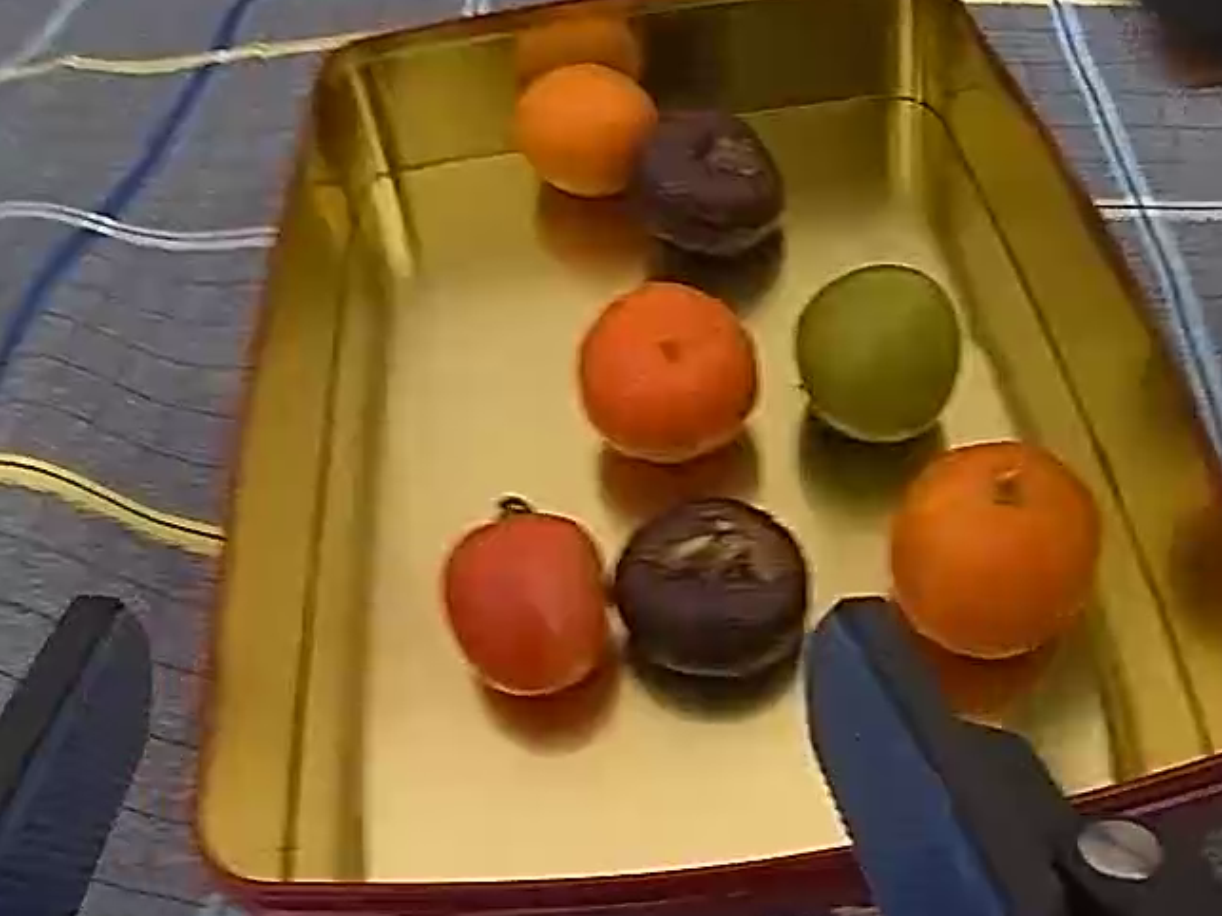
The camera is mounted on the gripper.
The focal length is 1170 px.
**Question:** Suppose the picture is shown in a mirror. Does the gold tin tray seen at [415, 818] then appear on the right?
**Answer:** yes

**Question:** Sweeping the red fruit seen at [521, 578] closer to the green fruit seen at [880, 329]: fingers go on which side of the red fruit seen at [521, 578], left or right, in the camera view?
**Answer:** left

**Question:** After a 90-degree counterclockwise rotation of the image, is the green fruit seen at [880, 329] positioned above or below the red fruit seen at [521, 578]?
**Answer:** above

**Question:** Mirror this picture across its horizontal midline: is the gold tin tray seen at [415, 818] now left or right of centre?
**Answer:** left

